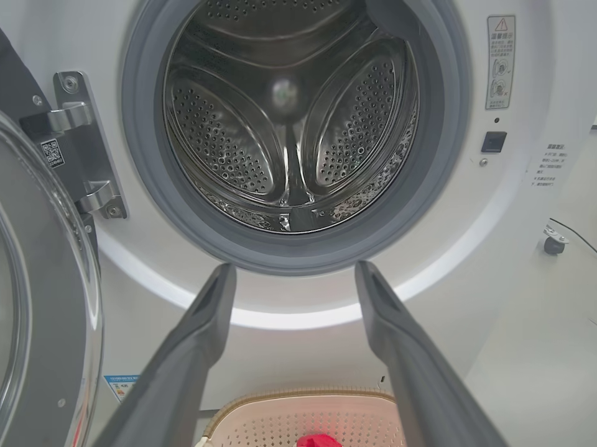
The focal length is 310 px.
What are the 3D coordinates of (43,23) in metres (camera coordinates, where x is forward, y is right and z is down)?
(0.220, -0.198, -0.157)

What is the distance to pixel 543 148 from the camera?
0.959 ft

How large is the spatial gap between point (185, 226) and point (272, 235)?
10.5 centimetres

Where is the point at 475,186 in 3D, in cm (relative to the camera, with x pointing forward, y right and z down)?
(32.9, 19.1, -3.9)

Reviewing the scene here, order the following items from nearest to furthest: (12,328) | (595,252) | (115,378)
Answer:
(12,328) < (115,378) < (595,252)

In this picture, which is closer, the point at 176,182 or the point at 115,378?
the point at 176,182

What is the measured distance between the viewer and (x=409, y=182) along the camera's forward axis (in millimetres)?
336

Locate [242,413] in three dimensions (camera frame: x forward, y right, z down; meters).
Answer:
(0.392, -0.072, 0.246)

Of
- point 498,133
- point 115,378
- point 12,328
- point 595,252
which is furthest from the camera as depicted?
point 595,252

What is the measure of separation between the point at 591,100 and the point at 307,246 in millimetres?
312

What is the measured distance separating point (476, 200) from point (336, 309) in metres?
0.211

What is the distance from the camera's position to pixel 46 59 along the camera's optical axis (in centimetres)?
23.3

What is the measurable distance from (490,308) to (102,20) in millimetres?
527

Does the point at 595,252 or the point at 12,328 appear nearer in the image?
the point at 12,328

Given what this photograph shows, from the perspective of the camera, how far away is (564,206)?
4.021 ft

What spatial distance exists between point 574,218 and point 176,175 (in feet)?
4.747

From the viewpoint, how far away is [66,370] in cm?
22.2

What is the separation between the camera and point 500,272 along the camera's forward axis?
1.230ft

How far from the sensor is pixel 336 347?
425mm

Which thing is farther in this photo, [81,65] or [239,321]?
[239,321]

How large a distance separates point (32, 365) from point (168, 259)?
0.549 feet

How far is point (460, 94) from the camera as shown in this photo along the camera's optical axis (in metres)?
0.276

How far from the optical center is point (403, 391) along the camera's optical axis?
66mm
